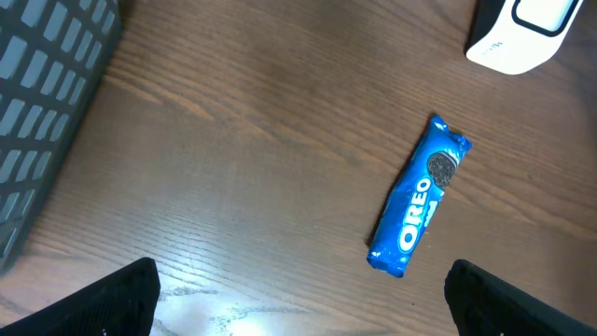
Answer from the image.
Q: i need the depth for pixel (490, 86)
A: 40.6 cm
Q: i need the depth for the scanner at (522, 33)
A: 34.3 cm
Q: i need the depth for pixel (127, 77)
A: 33.0 cm
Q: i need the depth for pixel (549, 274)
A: 41.4 cm
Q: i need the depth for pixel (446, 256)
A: 38.9 cm
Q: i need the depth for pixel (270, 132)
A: 35.6 cm
